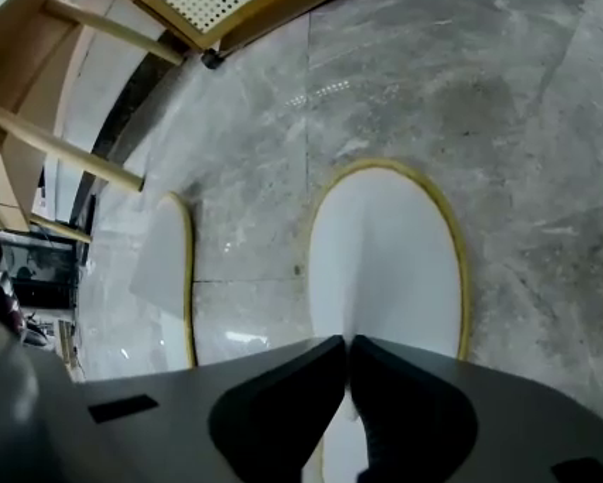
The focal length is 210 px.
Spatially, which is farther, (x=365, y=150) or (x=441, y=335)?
(x=365, y=150)

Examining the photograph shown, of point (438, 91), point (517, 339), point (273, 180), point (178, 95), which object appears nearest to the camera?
point (517, 339)

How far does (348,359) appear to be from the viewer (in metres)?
0.10

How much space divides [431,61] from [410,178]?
0.392 feet

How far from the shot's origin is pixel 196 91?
0.37 m

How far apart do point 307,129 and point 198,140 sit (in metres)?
0.21

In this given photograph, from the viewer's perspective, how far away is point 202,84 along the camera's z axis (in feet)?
1.19

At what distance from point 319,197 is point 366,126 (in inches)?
2.79

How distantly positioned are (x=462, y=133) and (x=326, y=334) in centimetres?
18.0

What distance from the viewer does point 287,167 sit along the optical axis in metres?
0.20

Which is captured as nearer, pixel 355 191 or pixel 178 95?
pixel 355 191

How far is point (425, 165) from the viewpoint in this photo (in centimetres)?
12.6

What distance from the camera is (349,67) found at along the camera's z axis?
174 mm

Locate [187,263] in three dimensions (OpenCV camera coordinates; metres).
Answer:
(-0.145, 0.028, 0.265)

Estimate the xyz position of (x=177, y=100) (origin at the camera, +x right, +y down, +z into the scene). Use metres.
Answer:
(-0.304, -0.316, 0.427)

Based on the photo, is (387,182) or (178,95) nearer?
(387,182)

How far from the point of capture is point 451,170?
0.381ft

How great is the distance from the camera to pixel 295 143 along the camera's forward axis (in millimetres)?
194

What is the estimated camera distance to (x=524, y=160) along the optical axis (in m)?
0.09

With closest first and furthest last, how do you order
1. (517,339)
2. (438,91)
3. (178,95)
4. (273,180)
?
(517,339) → (438,91) → (273,180) → (178,95)

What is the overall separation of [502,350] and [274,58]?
39.5 cm

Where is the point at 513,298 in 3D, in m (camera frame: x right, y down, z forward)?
(0.124, 0.037, 0.087)

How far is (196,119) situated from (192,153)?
76 millimetres
